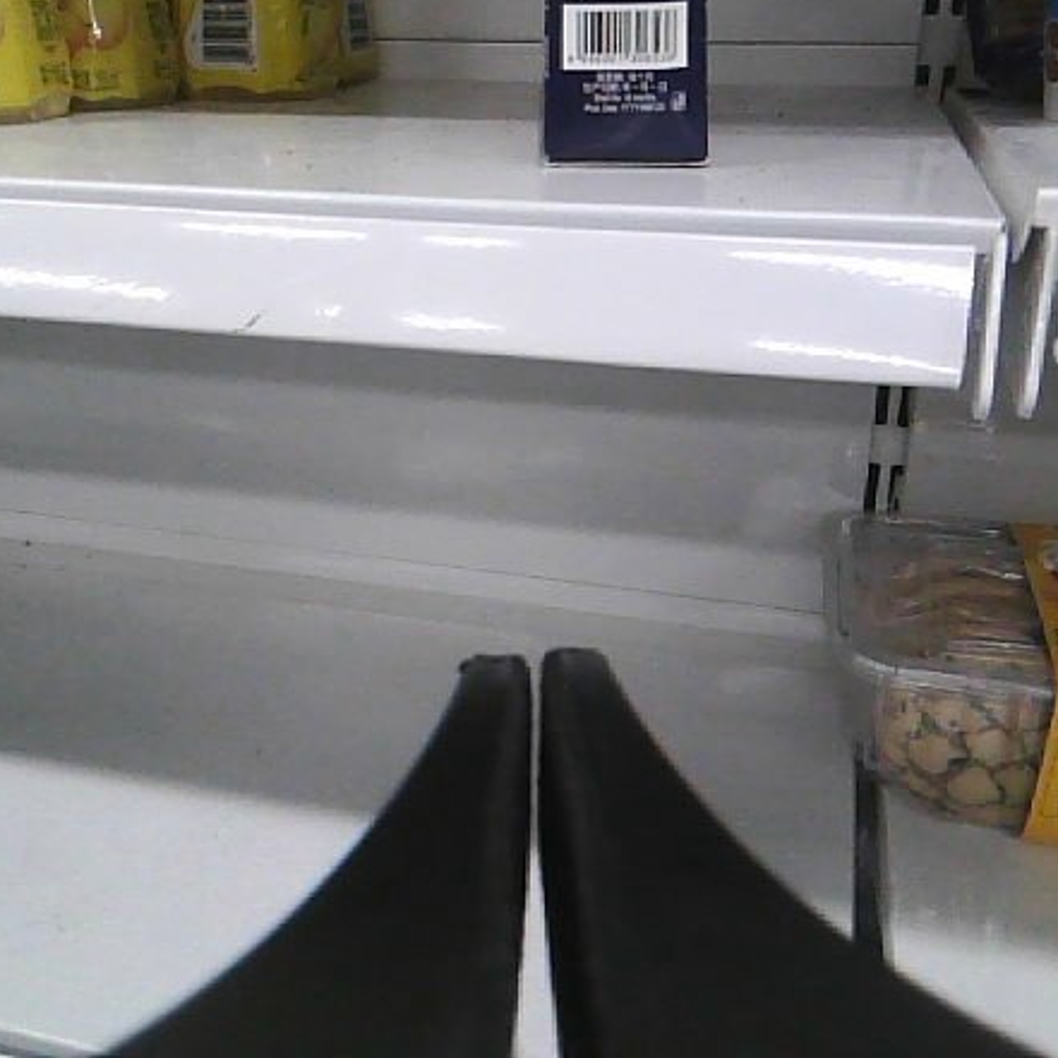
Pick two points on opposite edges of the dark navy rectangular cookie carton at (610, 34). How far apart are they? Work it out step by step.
Actual span ≈ 3.8 cm
Edges: (548, 34), (704, 34)
Span in pixels = 704 - 548 = 156 px
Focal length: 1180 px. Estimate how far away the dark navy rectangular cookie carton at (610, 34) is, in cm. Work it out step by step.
Depth = focal length * actual span / span in pixels = 1180 * 3.8 / 156 = 28.7 cm
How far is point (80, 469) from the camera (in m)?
0.753
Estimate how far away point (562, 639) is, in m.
0.655
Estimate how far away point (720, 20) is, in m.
0.552
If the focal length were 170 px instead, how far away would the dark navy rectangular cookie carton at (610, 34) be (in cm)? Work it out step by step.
Depth = focal length * actual span / span in pixels = 170 * 3.8 / 156 = 4.1 cm
